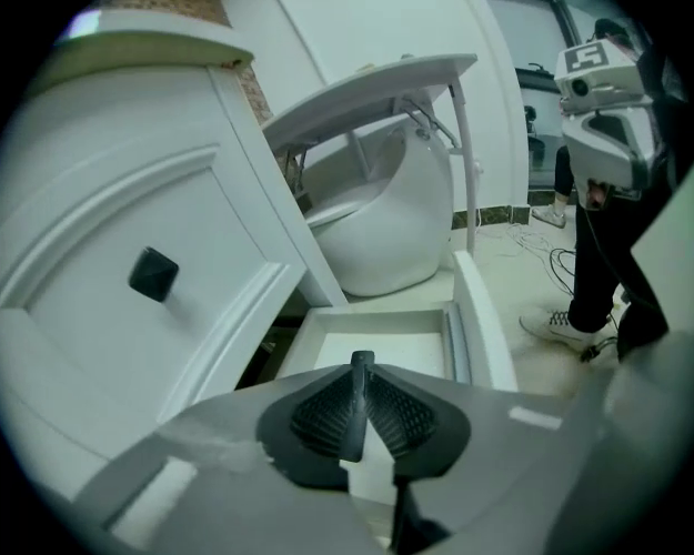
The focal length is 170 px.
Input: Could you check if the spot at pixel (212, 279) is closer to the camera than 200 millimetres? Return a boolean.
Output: true
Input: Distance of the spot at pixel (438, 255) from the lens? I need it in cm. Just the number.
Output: 61.2
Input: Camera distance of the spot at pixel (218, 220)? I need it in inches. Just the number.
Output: 5.0
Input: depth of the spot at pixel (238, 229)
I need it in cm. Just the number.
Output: 14.8
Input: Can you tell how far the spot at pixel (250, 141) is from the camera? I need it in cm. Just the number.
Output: 15.4
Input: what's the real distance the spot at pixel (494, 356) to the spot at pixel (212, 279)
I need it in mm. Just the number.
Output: 225
